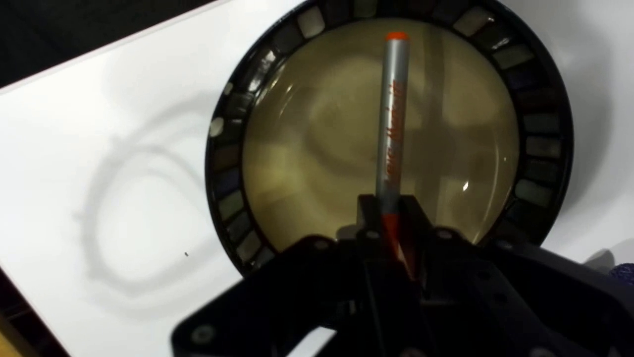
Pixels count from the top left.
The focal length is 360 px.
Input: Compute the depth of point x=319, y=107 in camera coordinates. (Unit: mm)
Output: 234 mm
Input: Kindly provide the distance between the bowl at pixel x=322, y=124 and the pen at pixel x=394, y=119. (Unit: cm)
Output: 8.2 cm
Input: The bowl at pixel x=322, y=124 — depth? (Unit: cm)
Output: 23.9 cm
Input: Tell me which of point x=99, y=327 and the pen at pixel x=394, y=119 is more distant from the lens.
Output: point x=99, y=327
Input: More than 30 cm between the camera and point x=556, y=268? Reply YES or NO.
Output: NO
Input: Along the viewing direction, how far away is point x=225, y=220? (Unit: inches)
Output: 8.0 in
